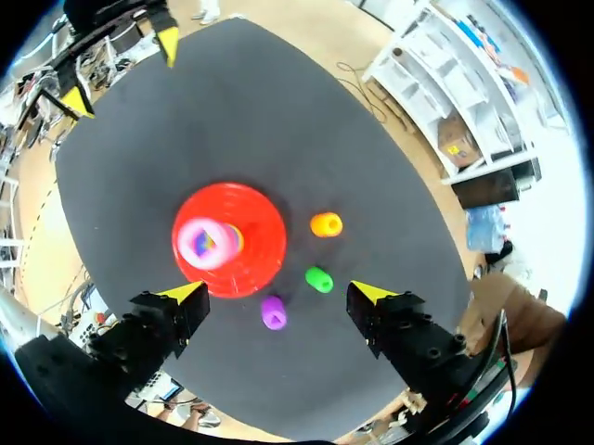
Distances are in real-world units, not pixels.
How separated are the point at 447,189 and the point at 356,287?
182.3 centimetres

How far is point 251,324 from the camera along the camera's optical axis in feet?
0.92

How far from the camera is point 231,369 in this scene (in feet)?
0.87

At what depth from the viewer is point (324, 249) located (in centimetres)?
31.2

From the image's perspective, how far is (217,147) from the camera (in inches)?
11.76

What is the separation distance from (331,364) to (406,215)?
335 millimetres

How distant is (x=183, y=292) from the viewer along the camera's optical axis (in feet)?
0.26

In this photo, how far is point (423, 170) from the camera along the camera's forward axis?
1237mm

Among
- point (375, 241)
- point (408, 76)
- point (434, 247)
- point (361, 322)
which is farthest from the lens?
point (408, 76)

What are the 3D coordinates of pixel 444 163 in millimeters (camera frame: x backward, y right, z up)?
(-1134, 1254, 419)

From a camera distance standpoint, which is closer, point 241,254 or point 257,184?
point 241,254

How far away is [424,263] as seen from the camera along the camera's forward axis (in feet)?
1.14

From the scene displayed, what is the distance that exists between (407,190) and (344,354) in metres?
0.36

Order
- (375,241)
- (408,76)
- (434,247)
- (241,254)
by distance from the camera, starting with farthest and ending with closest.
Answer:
1. (408,76)
2. (434,247)
3. (375,241)
4. (241,254)

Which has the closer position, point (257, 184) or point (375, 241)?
point (257, 184)

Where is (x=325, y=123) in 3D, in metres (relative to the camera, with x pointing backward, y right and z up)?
(-0.334, 0.075, 0.174)

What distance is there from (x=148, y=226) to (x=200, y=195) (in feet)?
0.38

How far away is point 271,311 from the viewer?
0.792 ft

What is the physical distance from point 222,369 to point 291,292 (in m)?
0.20

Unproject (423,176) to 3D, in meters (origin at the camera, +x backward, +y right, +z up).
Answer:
(-1.232, 1.077, 0.311)

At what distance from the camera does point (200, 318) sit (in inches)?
3.44

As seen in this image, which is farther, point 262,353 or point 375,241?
point 375,241

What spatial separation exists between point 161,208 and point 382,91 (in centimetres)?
167.0
